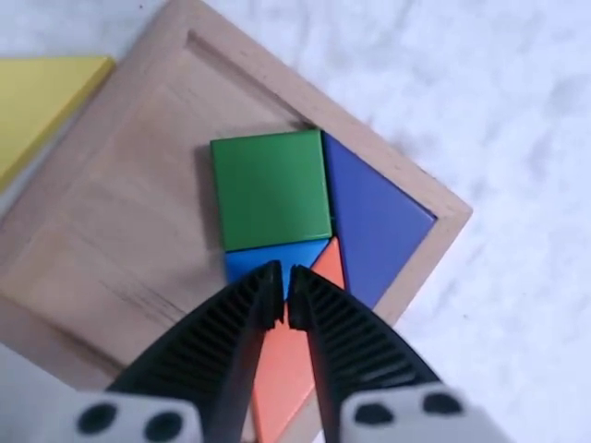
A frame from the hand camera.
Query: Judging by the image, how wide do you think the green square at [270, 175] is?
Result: Approximately 34 mm
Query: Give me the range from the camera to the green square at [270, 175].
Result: Approximately 132 mm
